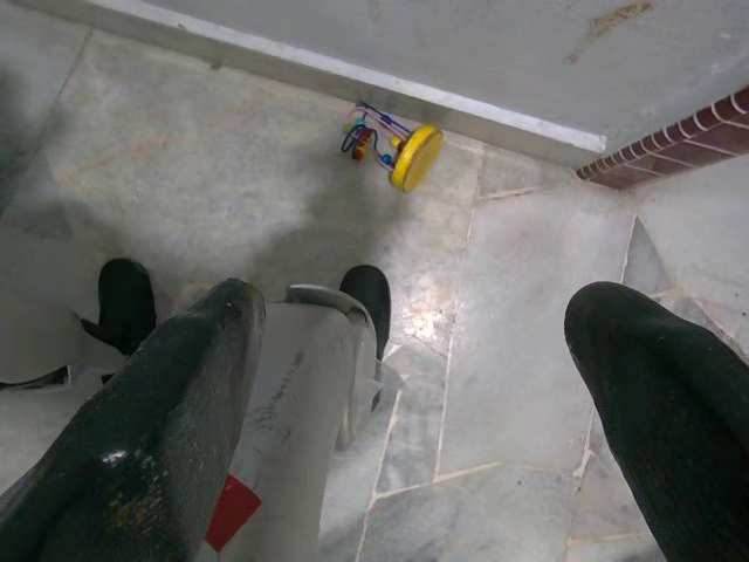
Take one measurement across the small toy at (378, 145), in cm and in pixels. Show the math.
Real size ≈ 12.0 cm
Opposite edges: (345, 134), (433, 163)
Size in pixels = √((433 − 345)² + (163 − 134)²) = 93 px
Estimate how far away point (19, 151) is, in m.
0.647
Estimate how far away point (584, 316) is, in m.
0.094
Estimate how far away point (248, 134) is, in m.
0.630
